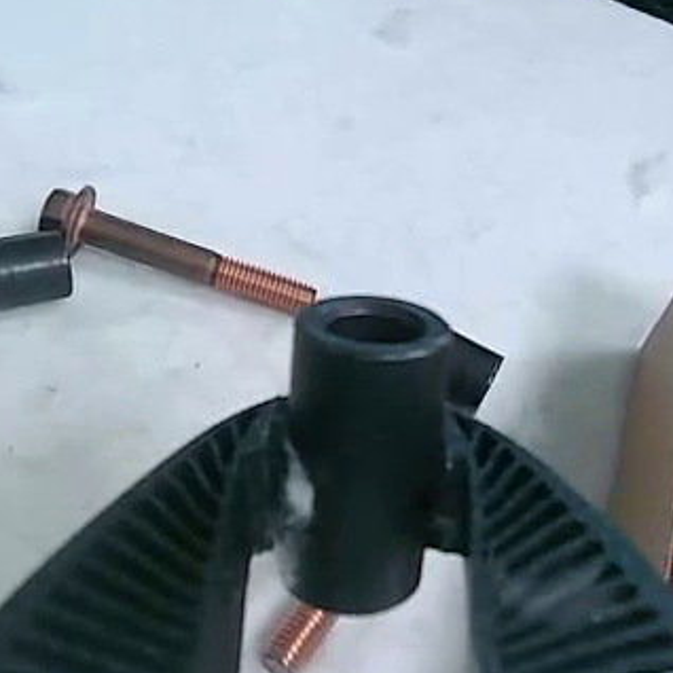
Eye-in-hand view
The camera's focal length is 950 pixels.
max dimension of the upright black sleeve: 1.7 in
width across the upright black sleeve: 0.8 in
